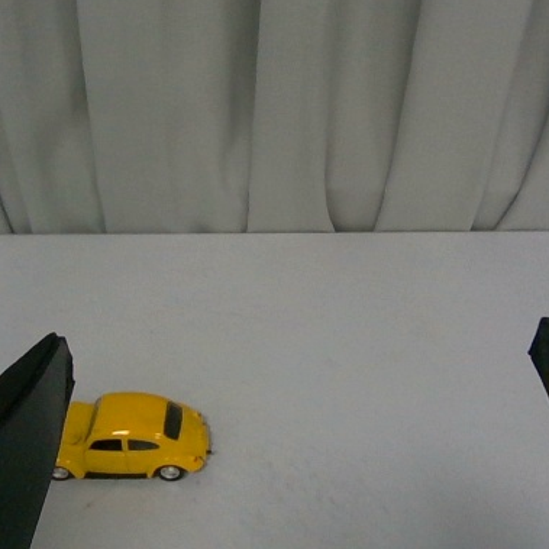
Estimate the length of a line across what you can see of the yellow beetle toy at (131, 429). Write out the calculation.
Physical size ≈ 4.7 cm
Opposite edges: (131, 393), (131, 475)
Apparent size = 475 - 393 = 82 px
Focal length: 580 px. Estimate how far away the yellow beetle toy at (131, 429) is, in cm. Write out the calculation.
Depth = focal length × physical size / apparent size = 580 × 4.7 / 82 = 33.2 cm
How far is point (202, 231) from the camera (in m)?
0.56
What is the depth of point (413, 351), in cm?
43.5
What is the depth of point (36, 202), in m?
0.54
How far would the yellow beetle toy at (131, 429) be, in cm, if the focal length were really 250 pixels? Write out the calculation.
Depth = focal length × physical size / apparent size = 250 × 4.7 / 82 = 14.3 cm
